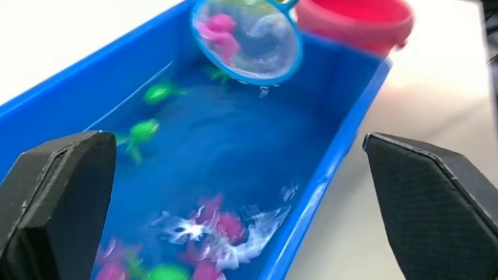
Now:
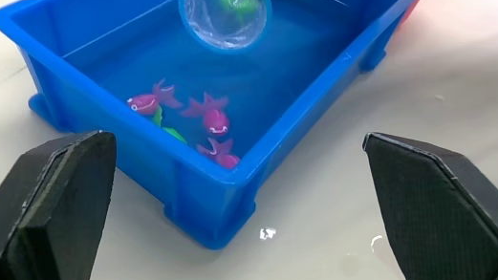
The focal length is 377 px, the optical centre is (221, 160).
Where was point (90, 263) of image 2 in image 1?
on the gripper
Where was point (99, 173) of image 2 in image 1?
on the gripper
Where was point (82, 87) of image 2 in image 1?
hidden
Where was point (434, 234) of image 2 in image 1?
on the gripper
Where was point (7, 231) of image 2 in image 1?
on the gripper
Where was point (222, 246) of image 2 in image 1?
out of view
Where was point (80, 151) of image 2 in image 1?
on the gripper
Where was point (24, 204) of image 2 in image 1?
on the gripper
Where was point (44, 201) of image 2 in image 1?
on the gripper
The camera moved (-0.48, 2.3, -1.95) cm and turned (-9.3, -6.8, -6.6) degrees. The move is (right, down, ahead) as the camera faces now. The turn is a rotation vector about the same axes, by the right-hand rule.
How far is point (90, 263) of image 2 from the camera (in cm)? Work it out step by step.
Same point in image 1: it moves with the camera, so can't triangulate
Depth ≈ 7.8 cm
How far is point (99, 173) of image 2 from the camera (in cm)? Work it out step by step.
Same point in image 1: it moves with the camera, so can't triangulate
Depth ≈ 8.6 cm
